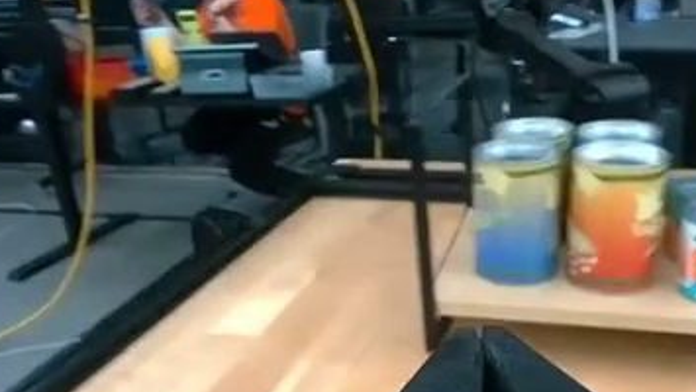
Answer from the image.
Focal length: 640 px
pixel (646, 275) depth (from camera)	0.45 meters
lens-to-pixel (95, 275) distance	2.73 meters
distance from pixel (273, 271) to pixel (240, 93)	1.62 meters
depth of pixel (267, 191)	3.03 meters
